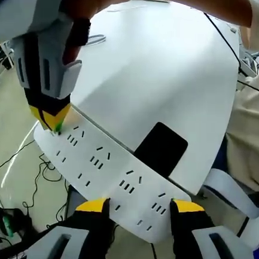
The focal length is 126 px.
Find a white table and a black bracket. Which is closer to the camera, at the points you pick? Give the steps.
White table: at (147, 71), depth ≈ 19.0 cm
Black bracket: at (161, 147), depth ≈ 15.2 cm
Depths: 15.2 < 19.0
Closer to the camera: black bracket
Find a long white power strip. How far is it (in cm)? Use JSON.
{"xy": [105, 171], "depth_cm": 12.9}
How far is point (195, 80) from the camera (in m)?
0.19
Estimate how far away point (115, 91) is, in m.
0.17
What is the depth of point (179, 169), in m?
0.15
